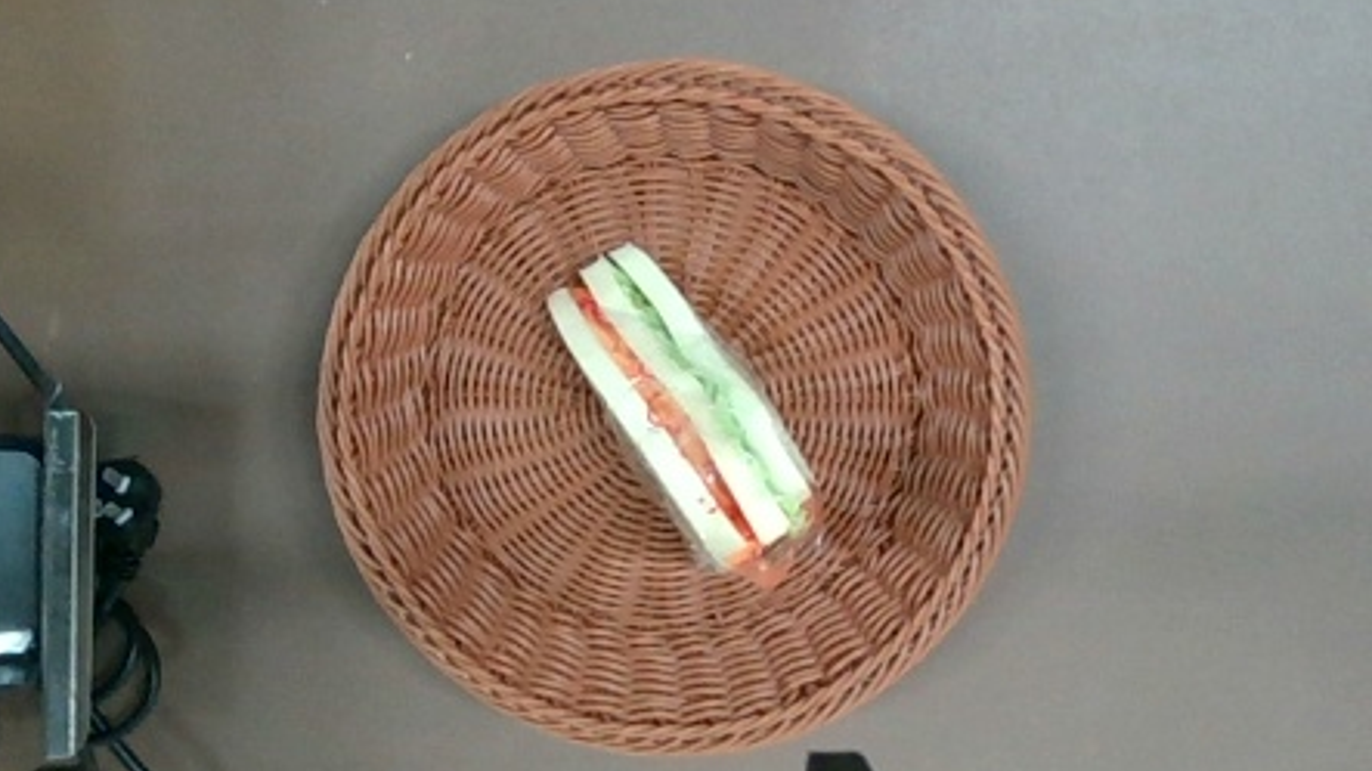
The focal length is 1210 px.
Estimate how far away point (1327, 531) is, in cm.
54.9
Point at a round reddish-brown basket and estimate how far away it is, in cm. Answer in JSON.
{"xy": [503, 527], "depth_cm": 55.0}
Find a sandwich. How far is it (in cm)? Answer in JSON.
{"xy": [698, 422], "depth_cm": 45.1}
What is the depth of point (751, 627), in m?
0.549
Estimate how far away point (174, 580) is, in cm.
57.8
